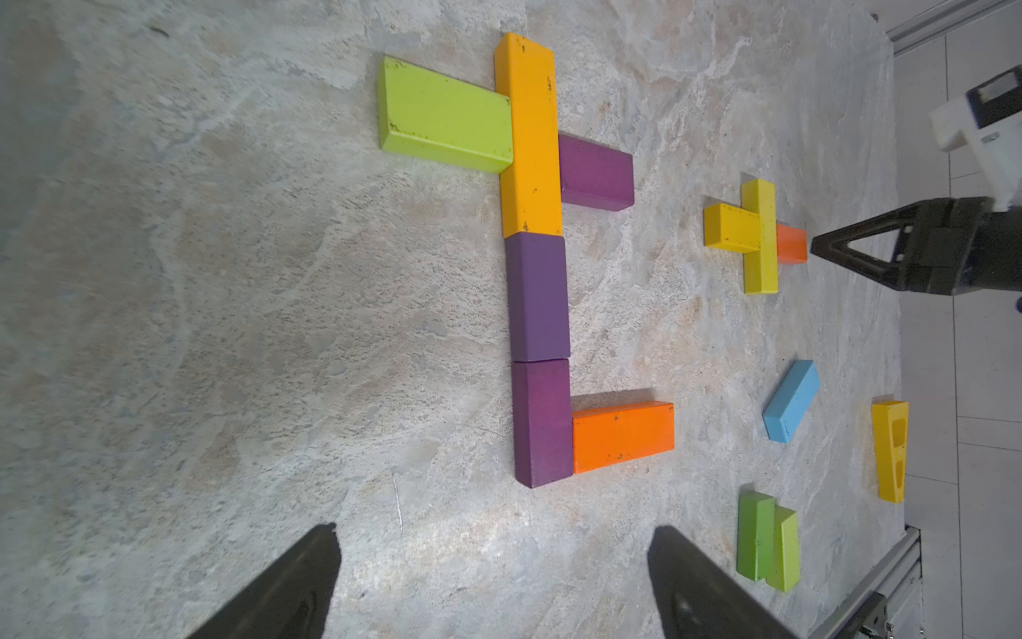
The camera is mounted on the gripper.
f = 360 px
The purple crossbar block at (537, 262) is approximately 3.1 cm in width.
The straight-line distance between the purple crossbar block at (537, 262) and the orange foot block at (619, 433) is 10.3 cm.
